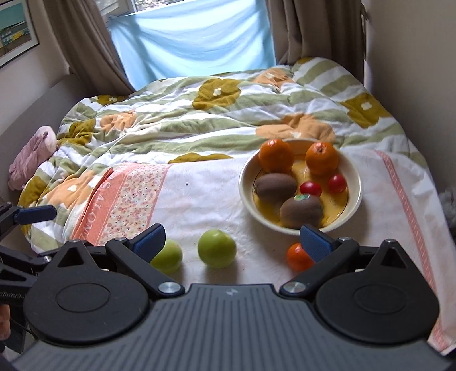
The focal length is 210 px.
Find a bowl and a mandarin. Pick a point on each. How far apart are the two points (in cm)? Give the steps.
Bowl: at (250, 170), depth ≈ 36.9 cm
Mandarin: at (276, 156), depth ≈ 34.3 cm
Gap across the image ≈ 4.6 cm
Depth gap = 36.9 - 34.3 = 2.6 cm
Total distance = sqrt(gap across the image^2 + depth gap^2) = sqrt(4.6^2 + 2.6^2) = 5.3 cm
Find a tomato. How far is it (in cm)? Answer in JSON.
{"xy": [312, 188], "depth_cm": 30.5}
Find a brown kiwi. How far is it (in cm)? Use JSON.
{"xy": [301, 209], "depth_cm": 27.1}
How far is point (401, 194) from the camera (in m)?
0.288
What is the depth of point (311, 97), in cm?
80.7
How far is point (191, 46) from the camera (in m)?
1.322
